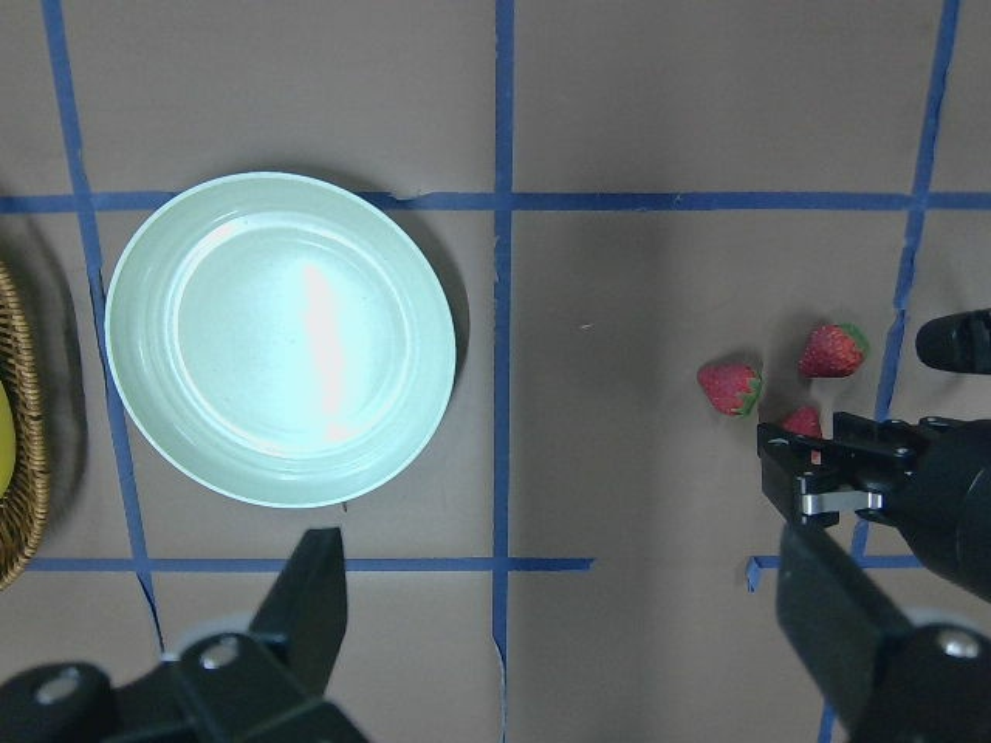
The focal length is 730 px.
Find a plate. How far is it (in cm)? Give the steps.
Pixel: (281, 328)
Opposite edges: (107, 340), (454, 340)
Size in pixels = 454 − 107 = 347 px
Physical size ≈ 19.8 cm
Distance = focal length × physical size ÷ size in pixels = 730 × 19.8 ÷ 347 = 41.7 cm
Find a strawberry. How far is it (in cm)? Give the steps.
Pixel: (731, 386)
Opposite edges: (703, 390), (759, 390)
Size in pixels = 759 − 703 = 56 px
Physical size ≈ 3.2 cm
Distance = focal length × physical size ÷ size in pixels = 730 × 3.2 ÷ 56 = 41.7 cm
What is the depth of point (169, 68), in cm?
39.0
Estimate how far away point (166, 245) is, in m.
0.40
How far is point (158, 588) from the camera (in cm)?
48.8
